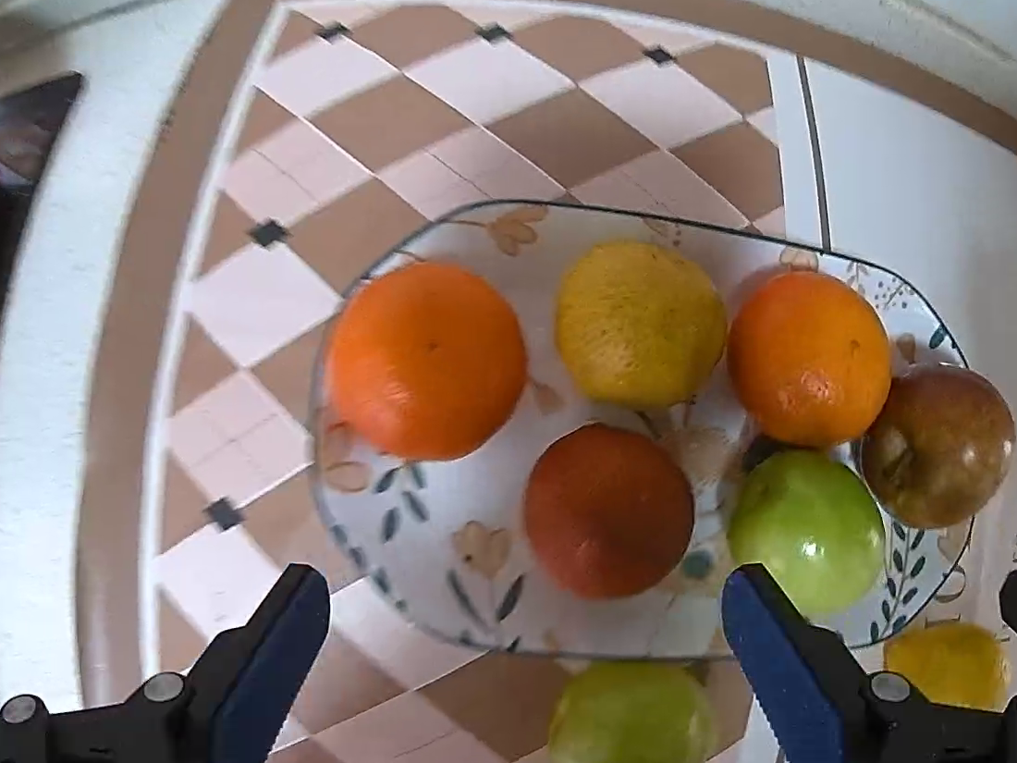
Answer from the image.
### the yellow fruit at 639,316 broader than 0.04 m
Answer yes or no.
yes

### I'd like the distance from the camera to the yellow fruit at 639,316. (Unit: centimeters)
16.1 cm

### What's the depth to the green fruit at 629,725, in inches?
6.4 in

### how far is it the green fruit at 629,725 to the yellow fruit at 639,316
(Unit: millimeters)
129 mm

